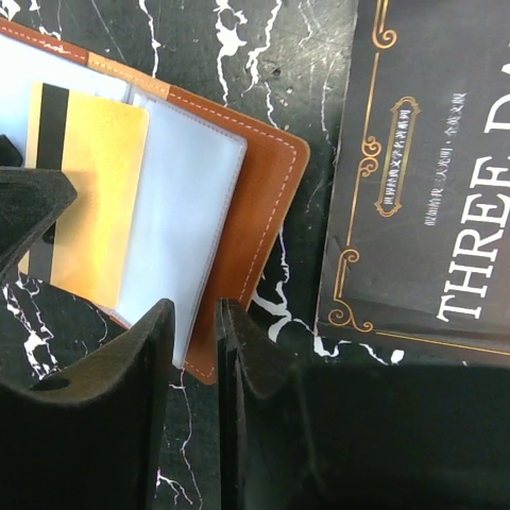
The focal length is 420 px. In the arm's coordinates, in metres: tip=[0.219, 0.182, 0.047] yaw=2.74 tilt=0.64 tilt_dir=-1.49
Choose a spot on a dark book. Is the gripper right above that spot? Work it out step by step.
Dark book: pixel (441, 249)
Where the gripper would land: (201, 296)
Error right in the picture ≈ 0.082 m
Error up in the picture ≈ 0.021 m
Picture right, in the arm's axes = (cos(yaw), sin(yaw)) = (cos(2.74), sin(2.74)) = (-0.920, 0.391)
Picture up, in the arm's axes = (-sin(yaw), cos(yaw)) = (-0.391, -0.920)
Move = error right · picture right + error up · picture up = 0.082 · (-0.920, 0.391) + 0.021 · (-0.391, -0.920) = (-0.084, 0.013) m
New position = tip + move = (0.219, 0.182) + (-0.084, 0.013) = (0.135, 0.195) m
Length of the move = √((-0.084)² + 0.013²) = 0.085 m
Lined up (within 0.02 m)? 0.085 ≥ 0.02, so no
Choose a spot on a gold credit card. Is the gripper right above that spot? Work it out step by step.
Gold credit card: pixel (84, 135)
Where the gripper would land: (201, 296)
Error right in the picture ≈ -0.049 m
Error up in the picture ≈ 0.057 m
Picture right, in the arm's axes = (cos(yaw), sin(yaw)) = (cos(2.74), sin(2.74)) = (-0.920, 0.391)
Picture up, in the arm's axes = (-sin(yaw), cos(yaw)) = (-0.391, -0.920)
Move = error right · picture right + error up · picture up = -0.049 · (-0.920, 0.391) + 0.057 · (-0.391, -0.920) = (0.023, -0.072) m
New position = tip + move = (0.219, 0.182) + (0.023, -0.072) = (0.242, 0.110) m
Length of the move = √(0.023² + (-0.072)²) = 0.076 m
Lined up (within 0.02 m)? 0.076 ≥ 0.02, so no
